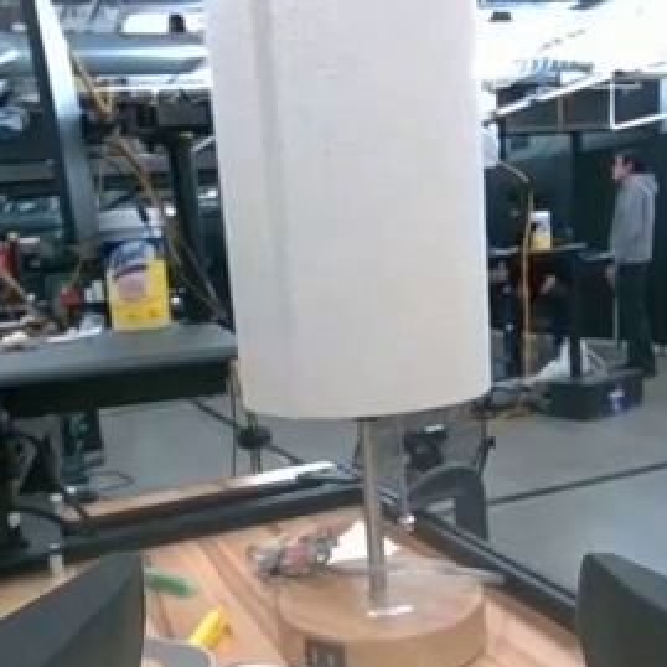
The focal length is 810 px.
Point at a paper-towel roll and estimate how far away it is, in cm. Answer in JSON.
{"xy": [350, 157], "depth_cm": 39.7}
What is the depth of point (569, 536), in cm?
308.0
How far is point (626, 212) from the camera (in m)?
4.585
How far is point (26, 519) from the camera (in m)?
0.789
